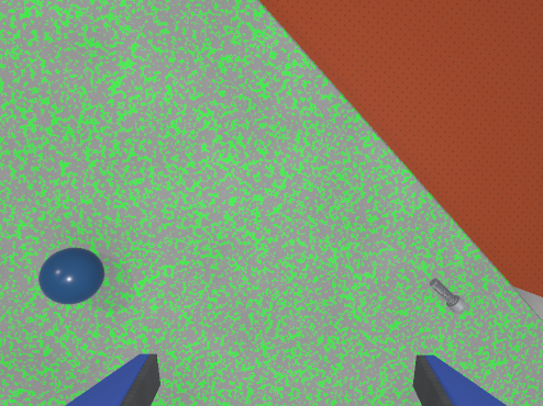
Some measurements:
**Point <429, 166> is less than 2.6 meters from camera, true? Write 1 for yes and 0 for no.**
1

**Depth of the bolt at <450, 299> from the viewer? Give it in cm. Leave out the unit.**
27.0

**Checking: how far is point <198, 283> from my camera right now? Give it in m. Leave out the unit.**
0.270

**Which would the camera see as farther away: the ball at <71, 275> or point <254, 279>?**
point <254, 279>

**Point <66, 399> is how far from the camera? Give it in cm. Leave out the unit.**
26.8

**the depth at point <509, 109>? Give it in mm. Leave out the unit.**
1096

